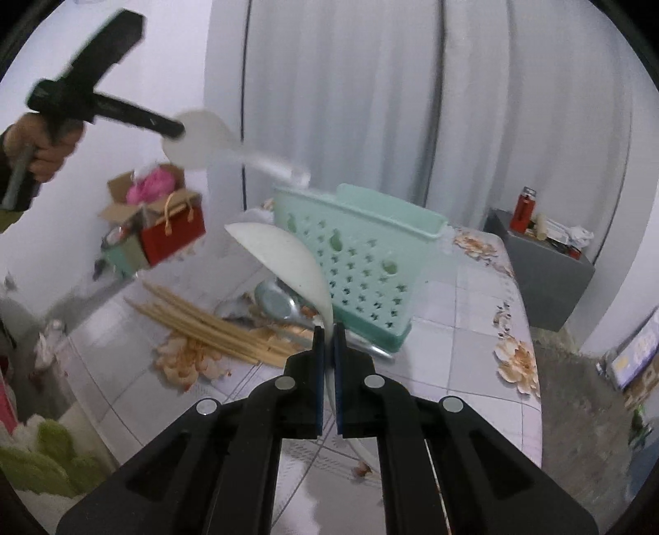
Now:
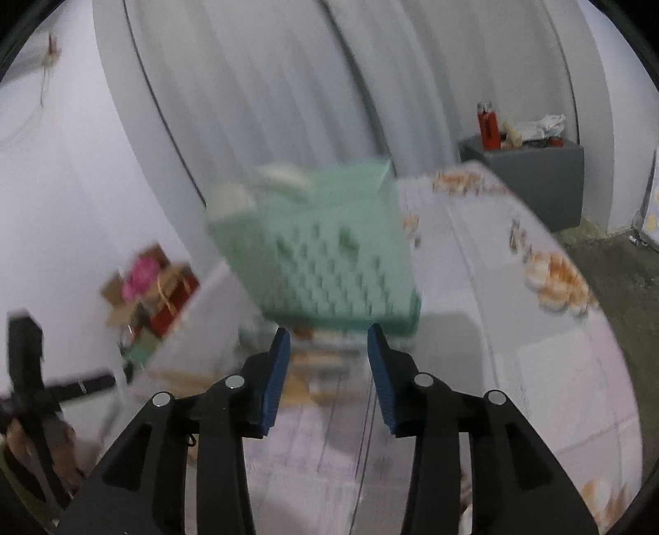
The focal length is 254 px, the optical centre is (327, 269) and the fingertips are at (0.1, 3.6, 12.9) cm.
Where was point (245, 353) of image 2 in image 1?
[253, 308]
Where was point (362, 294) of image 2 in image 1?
[375, 305]
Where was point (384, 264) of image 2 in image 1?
[406, 292]
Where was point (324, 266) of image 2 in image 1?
[358, 271]
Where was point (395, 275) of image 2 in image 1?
[408, 304]
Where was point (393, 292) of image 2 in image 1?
[398, 315]
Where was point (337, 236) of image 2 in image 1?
[383, 257]
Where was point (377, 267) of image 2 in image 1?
[400, 291]
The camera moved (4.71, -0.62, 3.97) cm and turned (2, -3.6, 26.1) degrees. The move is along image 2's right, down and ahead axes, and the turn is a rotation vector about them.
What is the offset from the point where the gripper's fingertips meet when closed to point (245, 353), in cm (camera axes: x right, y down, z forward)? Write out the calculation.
Match in image 1: (253, 308)
Lens distortion: too large to triangulate
Depth by eye ≈ 28.0 cm
Right of the camera ≈ -9.8 cm
Down from the camera ≈ 10.0 cm
Offset = (right, down, depth) - fingertips = (-9.8, 10.0, 28.0) - (0.1, 3.6, 12.9) = (-9.9, 6.4, 15.1) cm
Would the fingertips close on that exact spot? no
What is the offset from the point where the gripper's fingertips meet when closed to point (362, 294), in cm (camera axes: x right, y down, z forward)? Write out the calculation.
Match in image 1: (375, 305)
Lens distortion: small
Without the rotation = (375, 305) rotated by (-2, 3.6, -26.1) degrees = (405, 285)
Shift in x = 405 - 362 = 43 px
Pixels from centre = 405 - 327 = 78 px
Depth = (focal length * move right - pixels from centre * move ahead) / shift = (254 * 4.71 - 78 * 3.97) / 43 = (1196.34 - 309.66) / 43 = 886.68 / 43 = 20.6 cm
Right of the camera = (x - centre x) * depth / focal length = (362 - 327) * 20.6 / 254 = 2.8 cm
Down from the camera = (y - centre y) * depth / focal length = (294 - 269) * 20.6 / 254 = 2.0 cm
Offset = (right, down, depth) - fingertips = (2.8, 2.0, 20.6) - (0.1, 3.6, 12.9) = (2.7, -1.6, 7.7) cm
Would the fingertips close on that exact spot? no
